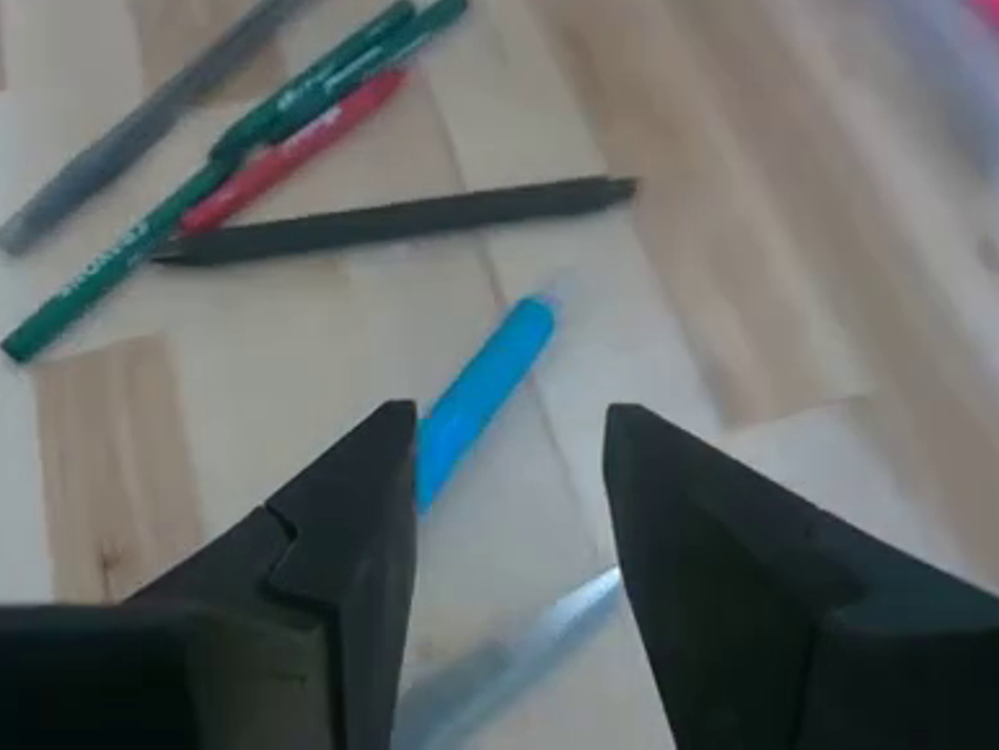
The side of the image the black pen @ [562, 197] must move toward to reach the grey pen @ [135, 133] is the left.
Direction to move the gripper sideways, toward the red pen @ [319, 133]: left.
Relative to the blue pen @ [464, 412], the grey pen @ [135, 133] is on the left in the image.
